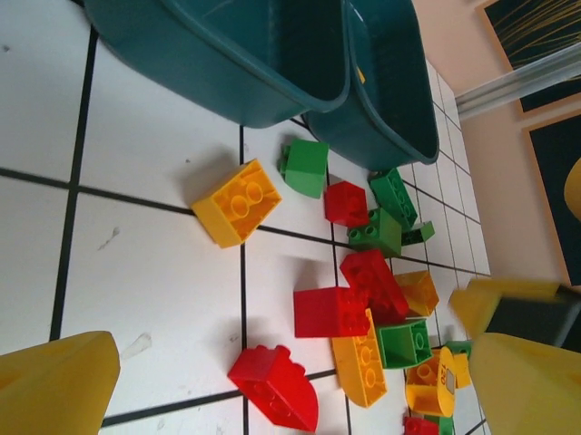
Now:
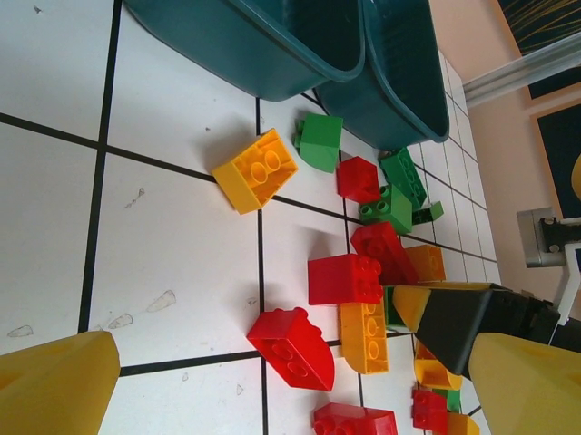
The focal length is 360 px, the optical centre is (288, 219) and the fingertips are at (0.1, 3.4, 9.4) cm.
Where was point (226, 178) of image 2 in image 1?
[206, 212]
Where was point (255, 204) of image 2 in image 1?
[236, 239]
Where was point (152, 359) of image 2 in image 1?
[126, 408]
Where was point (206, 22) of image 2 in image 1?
[184, 57]
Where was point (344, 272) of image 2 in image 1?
[330, 306]
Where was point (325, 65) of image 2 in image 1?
[309, 98]
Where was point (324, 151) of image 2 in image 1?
[310, 177]
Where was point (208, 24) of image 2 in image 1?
[186, 58]
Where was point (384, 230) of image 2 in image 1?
[373, 258]
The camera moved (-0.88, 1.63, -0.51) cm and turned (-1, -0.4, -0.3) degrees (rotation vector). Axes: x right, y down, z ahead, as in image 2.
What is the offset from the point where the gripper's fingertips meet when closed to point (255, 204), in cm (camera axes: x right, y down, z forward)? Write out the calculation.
Match in image 1: (236, 239)
Lens distortion: small
Without the rotation = (236, 239) rotated by (1, 0.4, 0.3) degrees = (239, 232)
Disparity in y = 232 - 204 = 28 px
Pixels from centre = 232 - 219 = 13 px
Depth = (focal length * move down - pixels from centre * move ahead) / disparity = (360 * 1.63 - 13 * (-0.51)) / 28 = (586.8 - (-6.63)) / 28 = 593.43 / 28 = 21.2 cm
Right of the camera = (x - centre x) * depth / focal length = (255 - 288) * 21.2 / 360 = -1.9 cm
Down from the camera = (y - centre y) * depth / focal length = (204 - 219) * 21.2 / 360 = -0.9 cm
From the fingertips = (right, down, depth) - fingertips = (-1.9, -0.9, 21.2) - (0.1, 3.4, 9.4) = (-2.0, -4.3, 11.8) cm
Would closing now pinch that exact spot? no
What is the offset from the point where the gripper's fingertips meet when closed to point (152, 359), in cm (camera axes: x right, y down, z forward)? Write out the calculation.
Match in image 1: (126, 408)
Lens distortion: small
Without the rotation = (126, 408) rotated by (1, 0.4, 0.3) degrees = (129, 399)
Disparity in y = 399 - 359 = 40 px
Pixels from centre = 399 - 219 = 180 px
Depth = (focal length * move down - pixels from centre * move ahead) / disparity = (360 * 1.63 - 180 * (-0.51)) / 40 = (586.8 - (-91.8)) / 40 = 678.6 / 40 = 17.0 cm
Right of the camera = (x - centre x) * depth / focal length = (152 - 288) * 17.0 / 360 = -6.4 cm
Down from the camera = (y - centre y) * depth / focal length = (359 - 219) * 17.0 / 360 = 6.6 cm
From the fingertips = (right, down, depth) - fingertips = (-6.4, 6.6, 17.0) - (0.1, 3.4, 9.4) = (-6.5, 3.2, 7.6) cm
Would closing now pinch that exact spot? no
